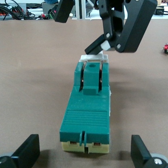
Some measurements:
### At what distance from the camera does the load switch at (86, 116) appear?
14 cm

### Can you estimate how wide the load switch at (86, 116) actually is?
4 cm

